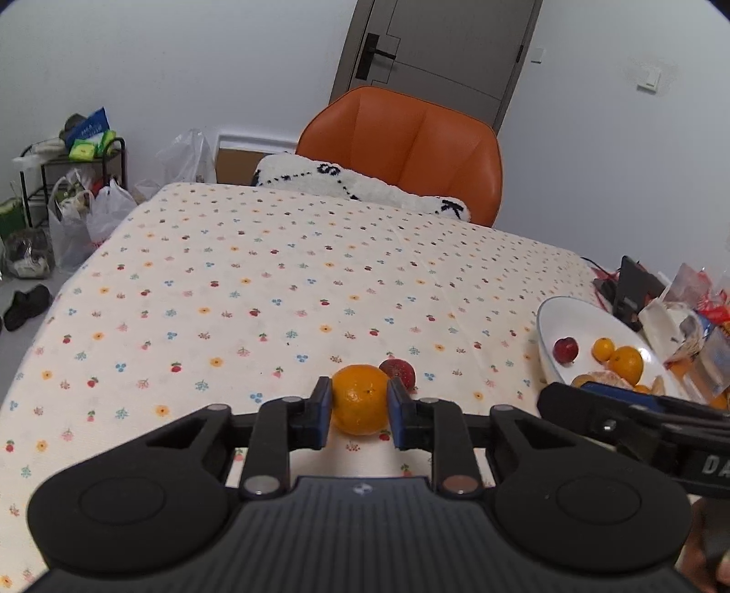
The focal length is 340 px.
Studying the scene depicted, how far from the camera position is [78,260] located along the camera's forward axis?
44.31 inches

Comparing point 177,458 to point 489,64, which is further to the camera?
point 489,64

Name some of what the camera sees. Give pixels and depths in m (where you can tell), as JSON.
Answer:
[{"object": "rack", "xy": [45, 189]}, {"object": "orange chair", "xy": [405, 146], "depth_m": 0.754}, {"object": "flowered tablecloth", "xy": [273, 292], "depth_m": 0.263}, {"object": "phone stand", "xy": [631, 289], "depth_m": 0.414}, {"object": "small red fruit", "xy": [399, 372]}, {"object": "white cushion", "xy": [365, 187], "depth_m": 0.696}]

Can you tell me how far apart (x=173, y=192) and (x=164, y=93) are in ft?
4.55

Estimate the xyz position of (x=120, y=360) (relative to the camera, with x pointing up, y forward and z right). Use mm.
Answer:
(-35, 172, -152)

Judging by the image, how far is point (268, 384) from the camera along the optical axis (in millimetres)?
195

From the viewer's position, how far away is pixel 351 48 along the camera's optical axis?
1220 millimetres

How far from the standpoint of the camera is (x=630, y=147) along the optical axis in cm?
80.3

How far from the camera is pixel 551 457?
0.204 feet

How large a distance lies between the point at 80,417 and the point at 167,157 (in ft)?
4.62

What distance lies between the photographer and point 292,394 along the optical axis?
0.19 meters

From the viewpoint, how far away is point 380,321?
26.9 cm

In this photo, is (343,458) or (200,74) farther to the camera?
(200,74)

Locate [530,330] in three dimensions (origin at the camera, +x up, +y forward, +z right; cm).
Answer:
(-2.6, 31.5, 17.1)

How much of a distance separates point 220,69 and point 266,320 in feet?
5.11

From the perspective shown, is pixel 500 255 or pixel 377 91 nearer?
pixel 500 255

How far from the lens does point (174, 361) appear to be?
186 mm

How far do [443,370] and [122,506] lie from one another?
0.23 m
